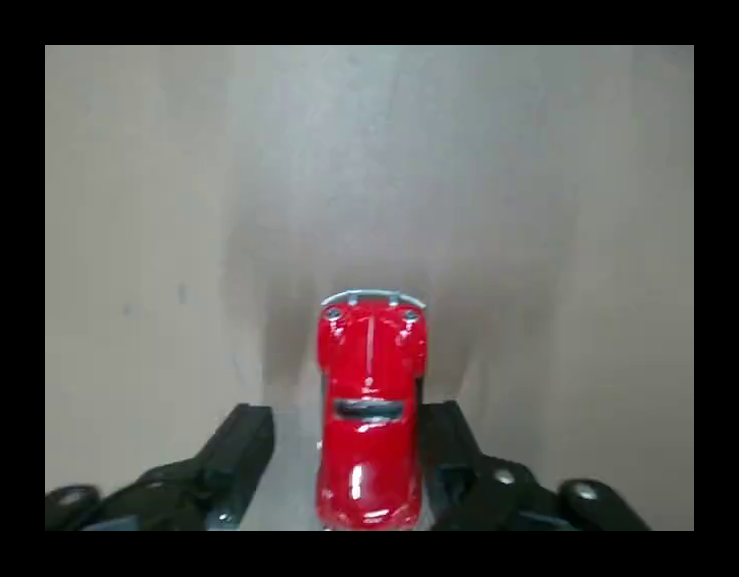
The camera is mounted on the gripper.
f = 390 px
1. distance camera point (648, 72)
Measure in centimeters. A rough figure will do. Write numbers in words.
sixteen centimetres
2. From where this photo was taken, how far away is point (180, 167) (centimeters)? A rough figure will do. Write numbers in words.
seventeen centimetres
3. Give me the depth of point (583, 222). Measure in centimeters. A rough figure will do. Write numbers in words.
seventeen centimetres
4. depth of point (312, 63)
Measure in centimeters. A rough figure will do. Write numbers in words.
seventeen centimetres
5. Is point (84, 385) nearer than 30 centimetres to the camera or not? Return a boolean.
true
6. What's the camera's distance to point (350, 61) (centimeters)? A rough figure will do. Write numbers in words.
seventeen centimetres
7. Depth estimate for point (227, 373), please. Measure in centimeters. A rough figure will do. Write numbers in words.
eighteen centimetres
